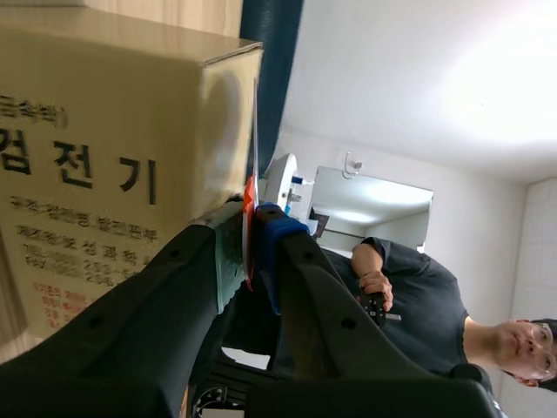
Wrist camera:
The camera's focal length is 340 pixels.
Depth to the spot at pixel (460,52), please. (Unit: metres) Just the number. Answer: 1.47
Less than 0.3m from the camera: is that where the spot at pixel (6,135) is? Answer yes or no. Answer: Yes
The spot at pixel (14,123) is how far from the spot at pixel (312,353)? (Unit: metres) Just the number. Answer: 0.15
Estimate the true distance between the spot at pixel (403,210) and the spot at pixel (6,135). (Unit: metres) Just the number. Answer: 3.01
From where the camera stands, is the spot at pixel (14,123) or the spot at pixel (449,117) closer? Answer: spot at pixel (14,123)
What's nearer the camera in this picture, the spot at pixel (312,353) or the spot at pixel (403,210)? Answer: spot at pixel (312,353)
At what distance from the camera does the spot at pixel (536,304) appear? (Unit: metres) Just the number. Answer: 2.30
